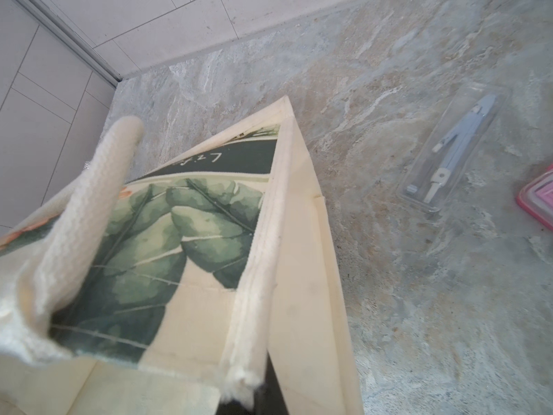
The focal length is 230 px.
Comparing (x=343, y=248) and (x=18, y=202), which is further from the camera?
(x=18, y=202)

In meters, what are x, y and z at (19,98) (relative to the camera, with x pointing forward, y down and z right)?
(0.470, -0.234, -0.585)

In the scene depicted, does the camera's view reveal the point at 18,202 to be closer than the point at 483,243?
No

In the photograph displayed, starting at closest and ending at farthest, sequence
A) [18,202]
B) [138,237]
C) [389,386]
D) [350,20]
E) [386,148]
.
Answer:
[138,237] < [389,386] < [386,148] < [350,20] < [18,202]

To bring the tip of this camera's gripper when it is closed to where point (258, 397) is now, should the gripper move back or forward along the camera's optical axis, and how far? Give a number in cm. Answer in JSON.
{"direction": "back", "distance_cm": 2.9}

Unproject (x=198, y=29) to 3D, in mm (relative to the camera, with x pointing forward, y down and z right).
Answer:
(496, -355, -169)

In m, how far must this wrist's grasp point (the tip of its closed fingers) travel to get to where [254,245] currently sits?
0.042

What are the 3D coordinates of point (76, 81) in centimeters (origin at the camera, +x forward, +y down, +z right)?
(56.9, -31.2, -53.3)

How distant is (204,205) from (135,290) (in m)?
0.044

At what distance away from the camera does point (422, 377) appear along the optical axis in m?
0.237

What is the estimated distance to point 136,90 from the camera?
57.2 cm

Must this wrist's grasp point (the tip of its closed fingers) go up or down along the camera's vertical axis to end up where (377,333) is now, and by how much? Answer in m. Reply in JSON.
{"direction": "down", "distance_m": 0.071}

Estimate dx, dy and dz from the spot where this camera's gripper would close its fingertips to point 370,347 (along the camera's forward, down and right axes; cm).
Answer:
(16.4, 8.5, 11.0)

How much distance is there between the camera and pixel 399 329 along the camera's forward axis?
0.254 metres

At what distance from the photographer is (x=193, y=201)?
10.7cm

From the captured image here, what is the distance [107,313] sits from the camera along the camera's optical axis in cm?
6.5

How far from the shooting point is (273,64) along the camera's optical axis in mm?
428

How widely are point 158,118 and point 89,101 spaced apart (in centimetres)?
28.6

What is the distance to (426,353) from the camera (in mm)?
242

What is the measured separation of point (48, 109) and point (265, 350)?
30.32 inches

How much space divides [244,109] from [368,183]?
245mm

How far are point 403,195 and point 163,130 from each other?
0.460 metres

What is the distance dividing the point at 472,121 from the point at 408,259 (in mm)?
161

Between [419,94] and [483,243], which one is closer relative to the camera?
[483,243]

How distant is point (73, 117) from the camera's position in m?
0.567

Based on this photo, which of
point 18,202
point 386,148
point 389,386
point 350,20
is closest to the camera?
point 389,386

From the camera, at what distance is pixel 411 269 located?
26.7cm
